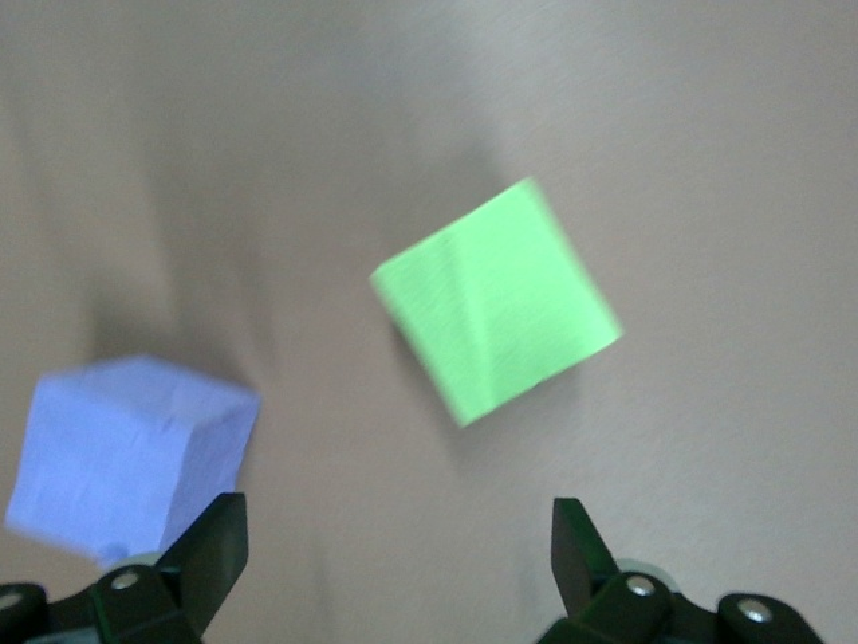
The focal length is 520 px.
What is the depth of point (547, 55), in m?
0.219
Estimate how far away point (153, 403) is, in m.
0.204
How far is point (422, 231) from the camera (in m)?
0.230
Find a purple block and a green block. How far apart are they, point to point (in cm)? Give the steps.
Purple block: pixel (136, 439), depth ≈ 18.8 cm
Green block: pixel (496, 302), depth ≈ 16.9 cm
Offset in the image plane ≈ 13.8 cm
Depth offset = 18.8 − 16.9 = 1.9 cm
Total distance = √(offset in the image plane² + depth offset²) = √(13.8² + 1.9²) = 13.9 cm
